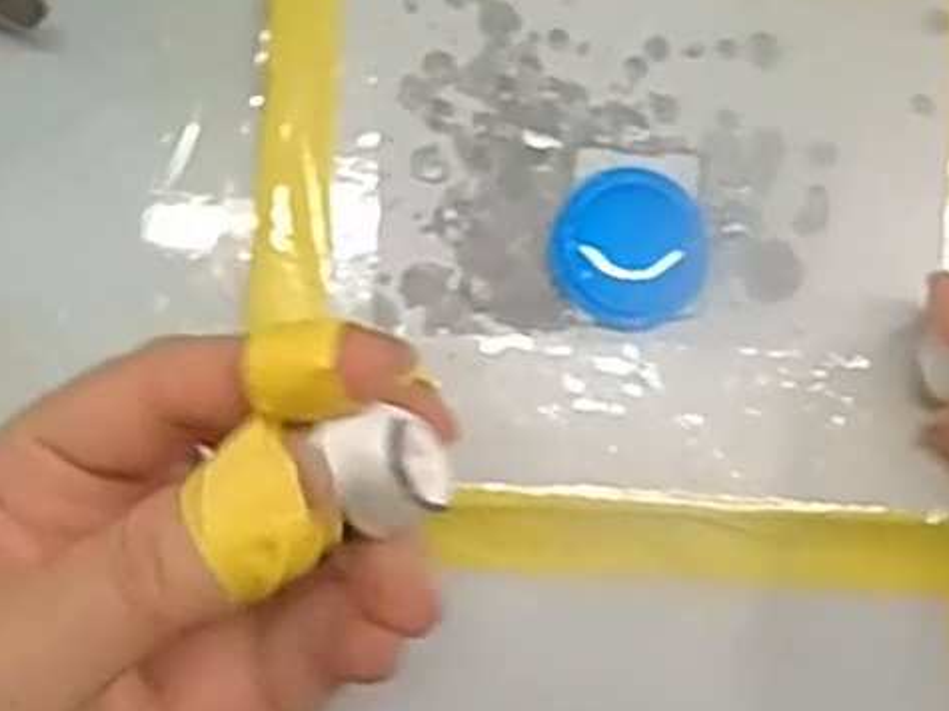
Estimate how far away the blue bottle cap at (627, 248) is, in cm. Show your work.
Opposite edges: (630, 163), (630, 332)
Real size ≈ 3.2 cm
Apparent size = 332 − 163 = 169 px
Focal length ≈ 1460 px
Depth = focal length × real size ÷ apparent size = 1460 × 3.2 ÷ 169 = 27.6 cm
